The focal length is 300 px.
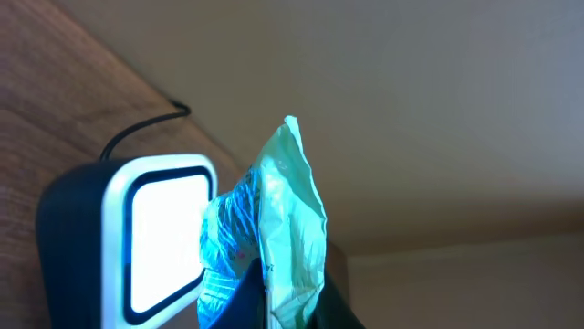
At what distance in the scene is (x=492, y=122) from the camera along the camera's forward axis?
32.5 centimetres

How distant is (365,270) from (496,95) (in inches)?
24.33

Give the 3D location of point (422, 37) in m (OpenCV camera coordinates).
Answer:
(0.106, -0.101, 0.235)

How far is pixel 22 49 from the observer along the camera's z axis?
202 millimetres

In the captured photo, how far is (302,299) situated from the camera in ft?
0.232

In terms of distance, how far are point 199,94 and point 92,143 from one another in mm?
109

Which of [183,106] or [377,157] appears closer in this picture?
[183,106]

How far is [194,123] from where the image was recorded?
0.347 meters

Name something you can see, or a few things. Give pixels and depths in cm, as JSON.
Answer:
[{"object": "barcode scanner", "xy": [156, 238], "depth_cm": 17.7}, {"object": "small light-blue plastic packet", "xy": [273, 219], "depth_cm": 7.8}]

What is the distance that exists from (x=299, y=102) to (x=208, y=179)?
5.35 inches

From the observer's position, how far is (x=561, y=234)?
2.060 feet

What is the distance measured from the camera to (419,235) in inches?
25.11

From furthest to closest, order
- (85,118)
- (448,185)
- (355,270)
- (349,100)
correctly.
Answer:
(355,270), (448,185), (349,100), (85,118)

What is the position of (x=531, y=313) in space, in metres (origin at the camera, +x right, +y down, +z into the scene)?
(0.524, 0.322, 0.633)

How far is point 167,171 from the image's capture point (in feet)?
0.591

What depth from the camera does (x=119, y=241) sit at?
0.498 feet

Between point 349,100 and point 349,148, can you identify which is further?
point 349,148

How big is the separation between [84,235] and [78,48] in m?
0.172
